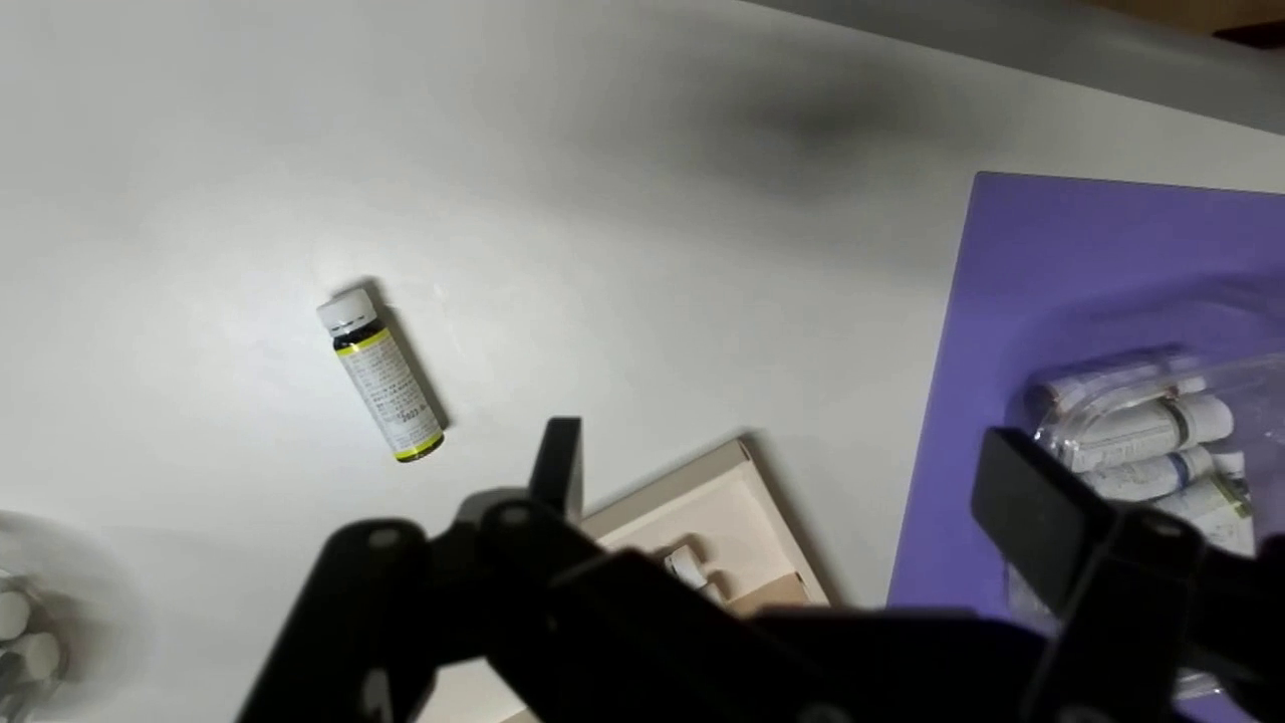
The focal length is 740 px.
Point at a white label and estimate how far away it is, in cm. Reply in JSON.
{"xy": [372, 359], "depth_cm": 31.6}
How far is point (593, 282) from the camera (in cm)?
33.8
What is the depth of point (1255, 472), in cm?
41.1
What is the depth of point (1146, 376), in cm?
37.1
